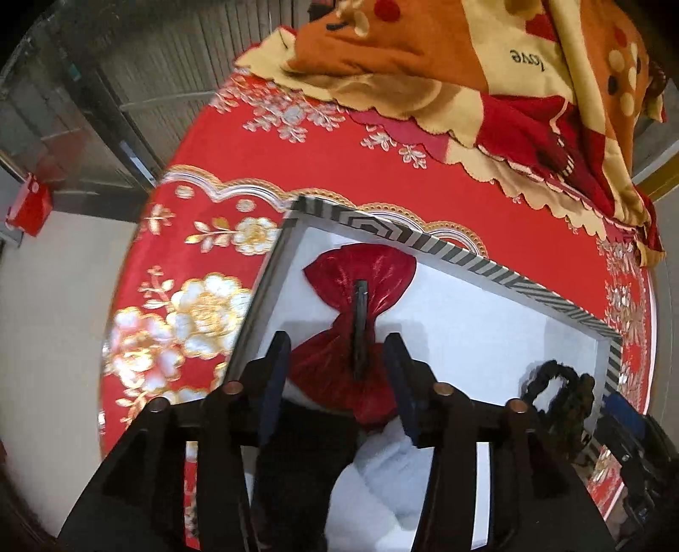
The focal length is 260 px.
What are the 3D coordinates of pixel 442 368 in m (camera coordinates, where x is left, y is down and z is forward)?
(-0.069, 0.059, 0.153)

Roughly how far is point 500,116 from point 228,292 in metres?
0.289

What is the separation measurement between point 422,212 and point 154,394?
0.763 feet

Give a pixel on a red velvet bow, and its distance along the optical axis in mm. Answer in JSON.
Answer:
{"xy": [361, 272], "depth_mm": 146}

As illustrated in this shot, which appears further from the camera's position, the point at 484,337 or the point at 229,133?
the point at 229,133

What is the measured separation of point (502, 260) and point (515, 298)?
3.5 cm

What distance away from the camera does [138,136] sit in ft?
2.079

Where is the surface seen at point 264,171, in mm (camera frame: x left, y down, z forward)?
(55, -81, 183)

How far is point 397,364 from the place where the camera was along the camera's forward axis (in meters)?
0.097

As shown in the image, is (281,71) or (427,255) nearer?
(427,255)

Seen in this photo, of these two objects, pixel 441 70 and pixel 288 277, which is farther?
pixel 441 70

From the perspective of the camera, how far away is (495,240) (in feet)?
0.605

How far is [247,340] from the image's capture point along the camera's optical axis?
129 millimetres

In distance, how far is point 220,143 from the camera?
182 millimetres

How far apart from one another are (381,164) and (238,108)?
14.3 centimetres

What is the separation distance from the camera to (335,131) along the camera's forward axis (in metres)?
0.198

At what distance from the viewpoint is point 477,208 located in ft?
0.626

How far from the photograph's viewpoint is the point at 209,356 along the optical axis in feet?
0.482
